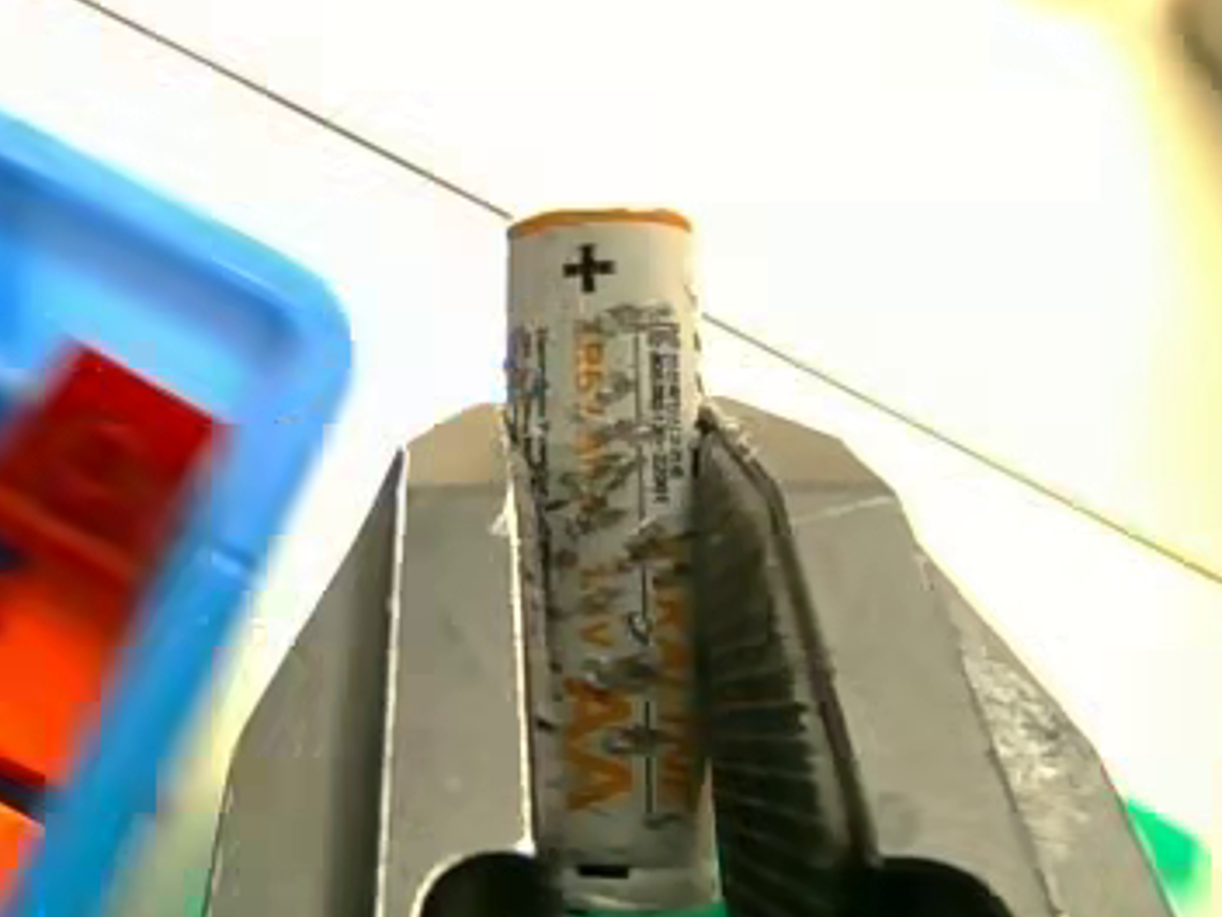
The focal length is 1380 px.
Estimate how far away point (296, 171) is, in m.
0.283
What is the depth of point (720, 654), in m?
0.080
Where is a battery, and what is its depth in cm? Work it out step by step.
Location: (598, 359)
Opposite edges: (599, 210), (617, 907)
Apparent size = sqrt((617 - 599)**2 + (907 - 210)**2) = 697 px
True size ~ 4.4 cm
Distance = focal length * true size / apparent size = 1380 * 4.4 / 697 = 8.7 cm
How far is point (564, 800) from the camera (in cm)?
8.3
